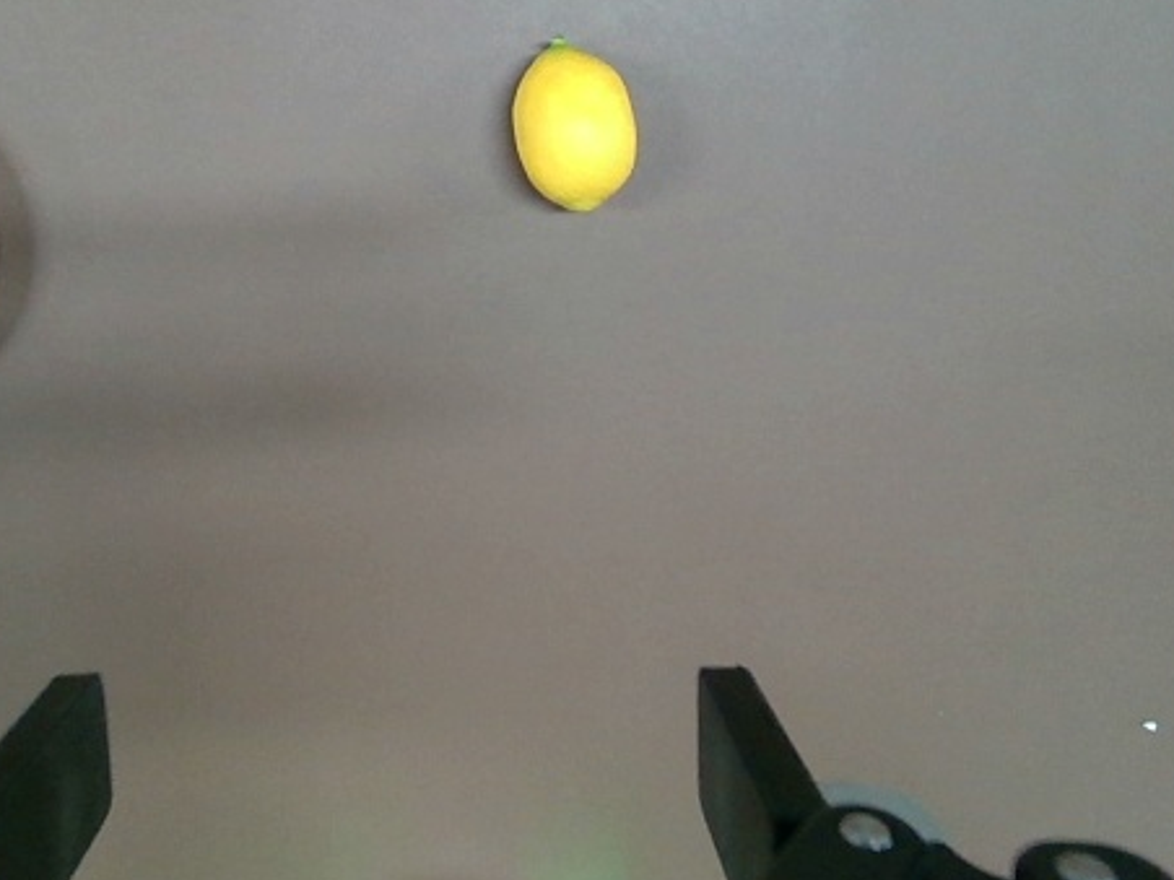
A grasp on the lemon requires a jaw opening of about 75 mm.
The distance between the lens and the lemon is 511 mm.
